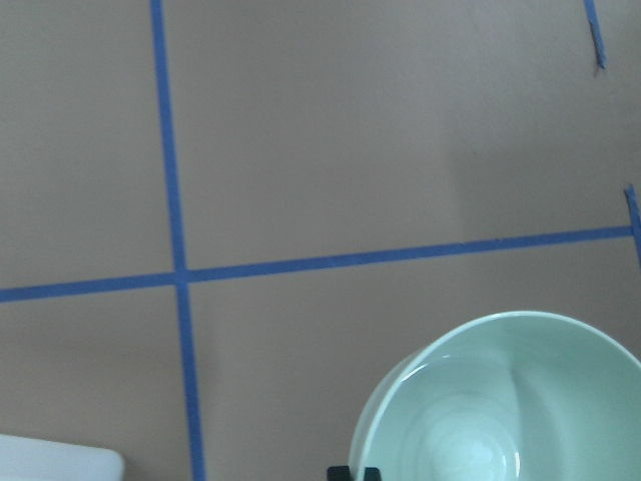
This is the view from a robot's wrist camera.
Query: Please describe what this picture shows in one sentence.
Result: The picture shows a greyish-brown surface marked with blue lines, with a pale green, rounded, hollow object at the lower right and part of a white object at the lower left.
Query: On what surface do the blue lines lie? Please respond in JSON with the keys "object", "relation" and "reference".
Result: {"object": "blue lines", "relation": "on", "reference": "greyish-brown surface"}
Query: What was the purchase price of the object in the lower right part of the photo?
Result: The price cannot be determined from the photo.
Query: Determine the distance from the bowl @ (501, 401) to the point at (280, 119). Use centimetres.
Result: 27.4 centimeters
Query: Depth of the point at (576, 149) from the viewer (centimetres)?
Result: 42.1 centimeters
